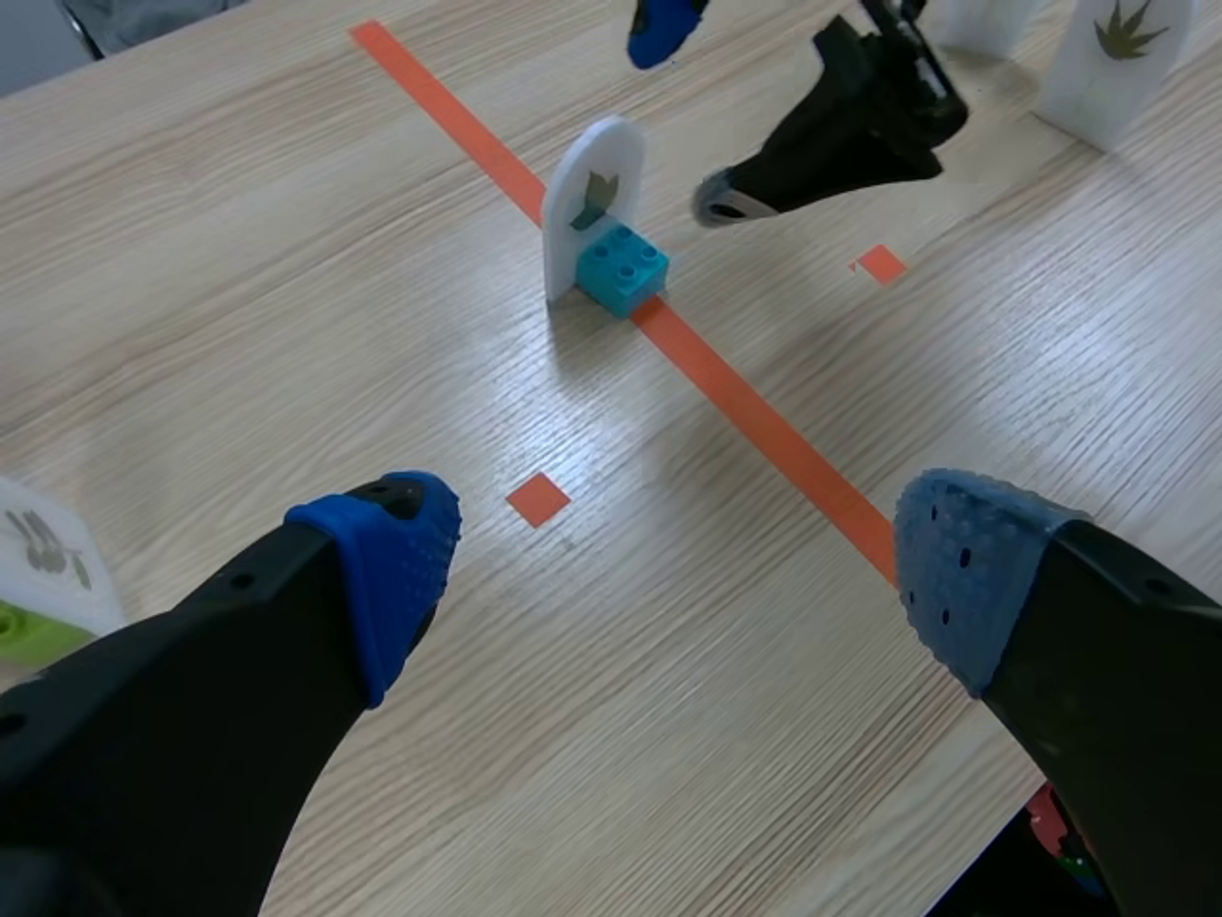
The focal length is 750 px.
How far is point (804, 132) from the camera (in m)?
0.250
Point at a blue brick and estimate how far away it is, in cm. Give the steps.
Pixel: (621, 268)
Edge pixels: (590, 247), (652, 294)
Apparent size = sqrt((652 - 590)^2 + (294 - 247)^2) = 78 px
Actual size: about 3.6 cm
Depth = focal length * actual size / apparent size = 750 * 3.6 / 78 = 34.6 cm
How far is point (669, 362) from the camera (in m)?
0.351
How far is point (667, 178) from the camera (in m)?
0.401
